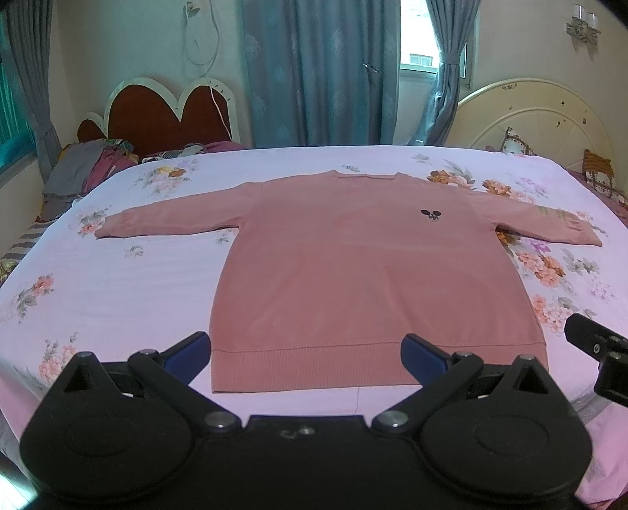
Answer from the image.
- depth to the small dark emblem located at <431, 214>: 57.5 cm
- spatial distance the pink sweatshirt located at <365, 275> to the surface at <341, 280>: 3.9 cm
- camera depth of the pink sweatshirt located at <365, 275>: 44.3 cm
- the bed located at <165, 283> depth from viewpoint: 45.5 cm
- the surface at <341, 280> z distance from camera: 43.9 cm
